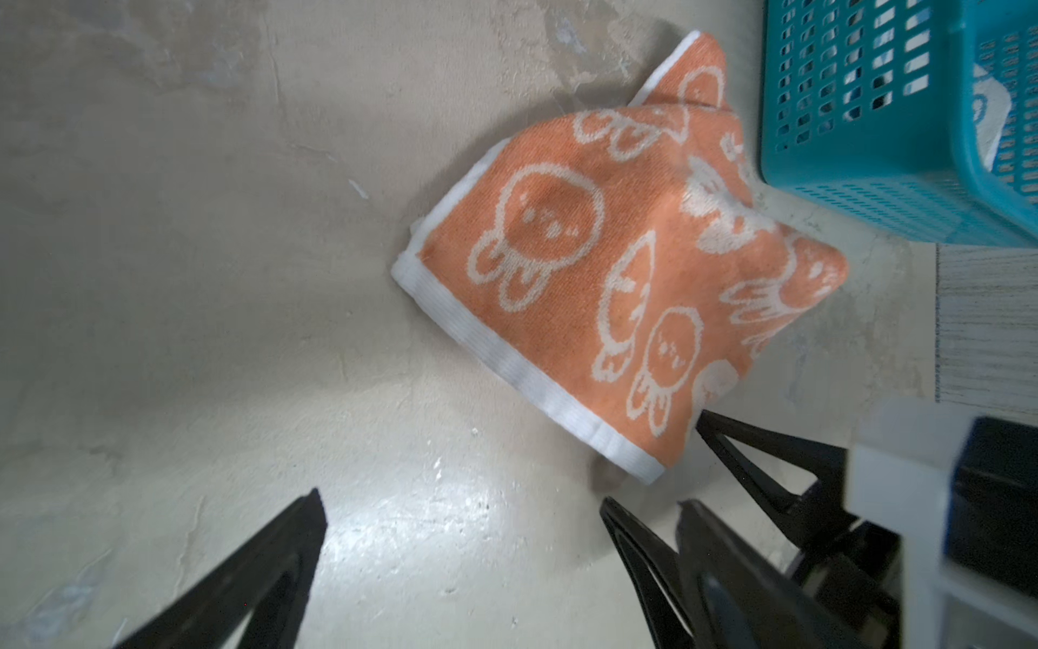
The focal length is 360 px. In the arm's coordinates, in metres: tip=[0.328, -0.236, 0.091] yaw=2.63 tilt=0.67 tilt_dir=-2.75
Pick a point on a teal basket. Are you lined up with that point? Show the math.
Teal basket: at (866, 98)
Going straight down, the gripper lands at: (419, 442)
Error right in the picture ≈ 0.232 m
Error up in the picture ≈ 0.167 m
Picture right, in the arm's axes = (cos(yaw), sin(yaw)) = (cos(2.63), sin(2.63)) = (-0.872, 0.490)
Picture up, in the arm's axes = (-sin(yaw), cos(yaw)) = (-0.490, -0.872)
Move = error right × picture right + error up × picture up = 0.232 × (-0.872, 0.490) + 0.167 × (-0.490, -0.872) = (-0.284, -0.032) m
Goal = tip + move = (0.328, -0.236) + (-0.284, -0.032) = (0.044, -0.268) m
Distance to move = √((-0.284)² + (-0.032)²) = 0.286 m
Lined up (within 0.02 m)? 0.286 ≥ 0.02, so no
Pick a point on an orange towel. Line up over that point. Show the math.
Orange towel: at (596, 260)
Going straight down, the gripper lands at: (419, 442)
Error right in the picture ≈ 0.065 m
Error up in the picture ≈ 0.074 m
Picture right, in the arm's axes = (cos(yaw), sin(yaw)) = (cos(2.63), sin(2.63)) = (-0.872, 0.490)
Picture up, in the arm's axes = (-sin(yaw), cos(yaw)) = (-0.490, -0.872)
Move = error right × picture right + error up × picture up = 0.065 × (-0.872, 0.490) + 0.074 × (-0.490, -0.872) = (-0.093, -0.033) m
Goal = tip + move = (0.328, -0.236) + (-0.093, -0.033) = (0.235, -0.269) m
Distance to move = √((-0.093)² + (-0.033)²) = 0.099 m
Already lined up (within 0.02 m)? 0.099 ≥ 0.02, so no
